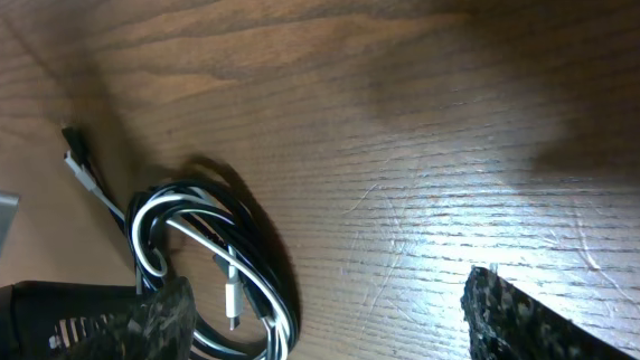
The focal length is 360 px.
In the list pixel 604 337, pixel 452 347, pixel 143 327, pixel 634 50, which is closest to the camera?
pixel 143 327

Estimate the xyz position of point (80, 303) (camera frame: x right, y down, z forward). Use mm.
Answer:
(-138, 71, 207)

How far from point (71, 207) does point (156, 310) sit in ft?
0.965

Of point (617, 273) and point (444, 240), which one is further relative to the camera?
point (444, 240)

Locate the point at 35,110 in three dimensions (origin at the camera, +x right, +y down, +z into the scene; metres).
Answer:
(-0.233, -0.057, 0.294)

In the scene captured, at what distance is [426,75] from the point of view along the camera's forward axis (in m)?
0.123

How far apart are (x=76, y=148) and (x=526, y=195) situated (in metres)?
0.287

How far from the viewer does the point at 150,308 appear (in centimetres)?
7.5

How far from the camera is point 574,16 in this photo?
0.320ft

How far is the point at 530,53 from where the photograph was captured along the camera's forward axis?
105 millimetres

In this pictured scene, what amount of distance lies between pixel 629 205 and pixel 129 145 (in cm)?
25.0

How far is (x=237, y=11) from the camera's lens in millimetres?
157

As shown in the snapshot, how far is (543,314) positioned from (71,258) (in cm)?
39.3

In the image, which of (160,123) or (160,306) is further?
(160,123)

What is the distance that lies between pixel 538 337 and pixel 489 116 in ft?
0.234

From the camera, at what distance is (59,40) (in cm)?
24.3

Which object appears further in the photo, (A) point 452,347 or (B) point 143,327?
(A) point 452,347

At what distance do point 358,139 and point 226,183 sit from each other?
83 millimetres

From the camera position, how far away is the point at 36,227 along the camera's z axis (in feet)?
1.211

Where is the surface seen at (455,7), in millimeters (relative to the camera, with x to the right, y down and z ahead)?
(42, -54, 112)

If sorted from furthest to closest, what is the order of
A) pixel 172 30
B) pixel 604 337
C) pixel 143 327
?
pixel 172 30 > pixel 604 337 > pixel 143 327

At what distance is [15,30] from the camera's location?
27.4 centimetres

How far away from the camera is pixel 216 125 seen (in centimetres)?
18.4
